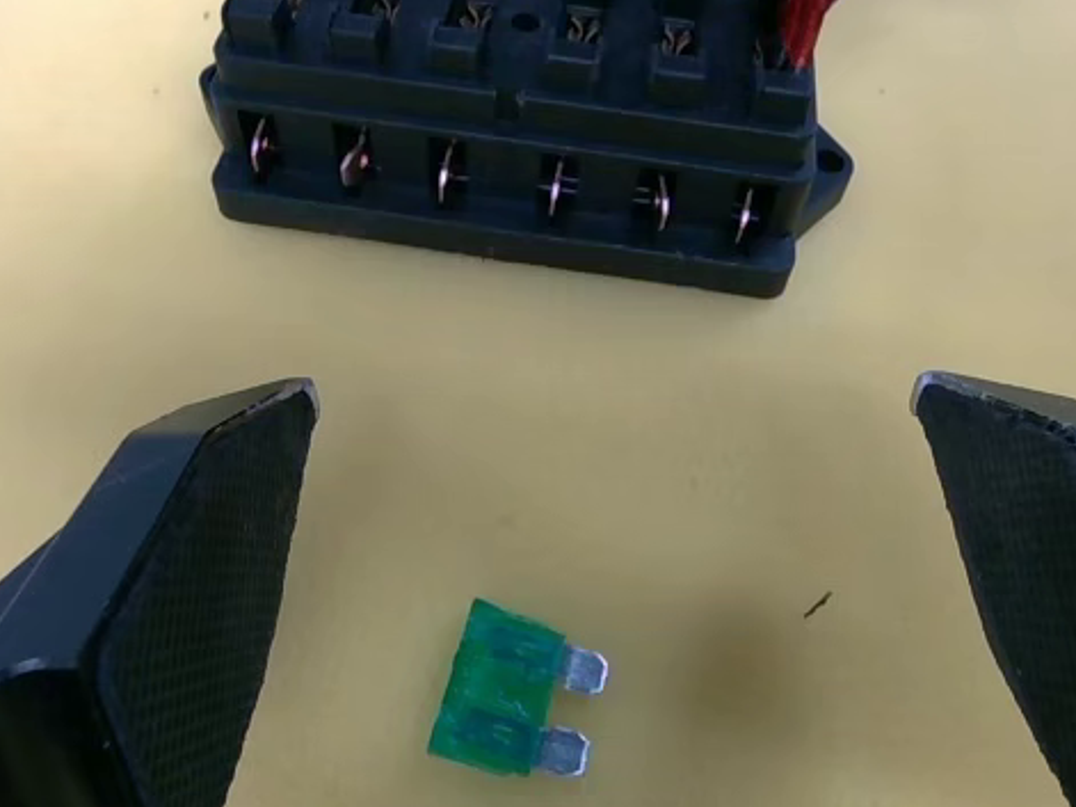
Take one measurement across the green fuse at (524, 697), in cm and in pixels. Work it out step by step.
Physical span ≈ 1.7 cm
Opposite edges: (501, 773), (547, 625)
Span in pixels = √((547 - 501)² + (773 - 625)²) = 155 px
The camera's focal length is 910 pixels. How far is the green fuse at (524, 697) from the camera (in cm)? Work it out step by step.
Depth = focal length × physical span / span in pixels = 910 × 1.7 / 155 = 10.0 cm
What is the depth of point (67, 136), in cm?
16.2
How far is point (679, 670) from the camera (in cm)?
11.0
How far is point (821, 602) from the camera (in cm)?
11.4
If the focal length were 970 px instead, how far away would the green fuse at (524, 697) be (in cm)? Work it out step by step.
Depth = focal length × physical span / span in pixels = 970 × 1.7 / 155 = 10.6 cm
